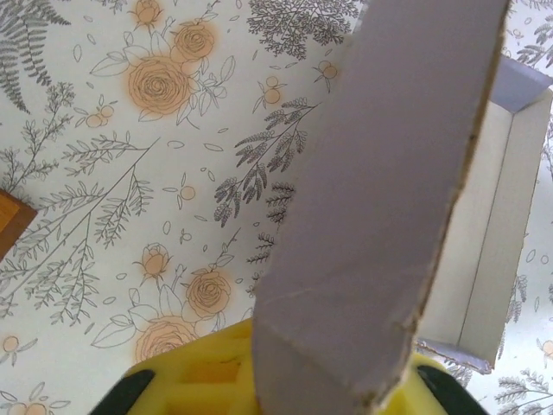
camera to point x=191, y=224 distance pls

21.6 cm

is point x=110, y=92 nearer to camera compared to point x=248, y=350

no

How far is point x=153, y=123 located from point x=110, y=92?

3.6 cm

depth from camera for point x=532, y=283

24.0 cm

